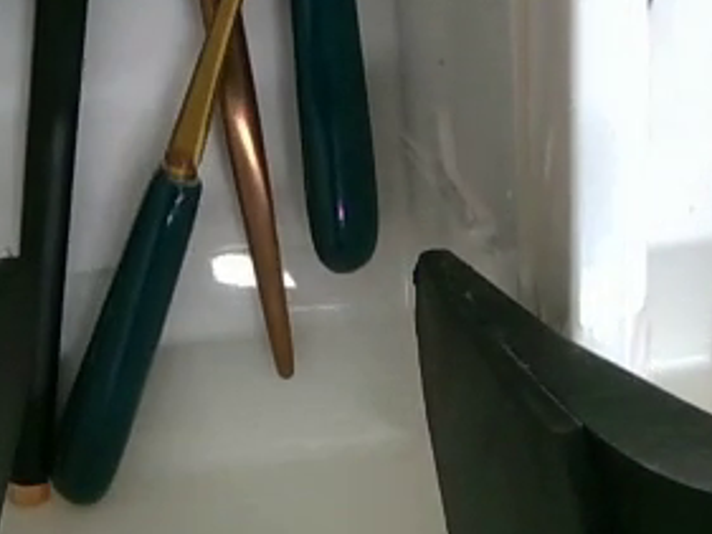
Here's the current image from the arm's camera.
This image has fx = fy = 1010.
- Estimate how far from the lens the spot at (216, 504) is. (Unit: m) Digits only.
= 0.230
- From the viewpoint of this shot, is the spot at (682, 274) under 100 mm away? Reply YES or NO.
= NO.
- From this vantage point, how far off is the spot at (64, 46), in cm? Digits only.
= 17.7
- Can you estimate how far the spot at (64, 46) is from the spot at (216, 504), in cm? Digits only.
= 11.0
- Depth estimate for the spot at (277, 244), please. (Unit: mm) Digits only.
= 212
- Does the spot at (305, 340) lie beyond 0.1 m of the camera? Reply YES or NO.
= YES.
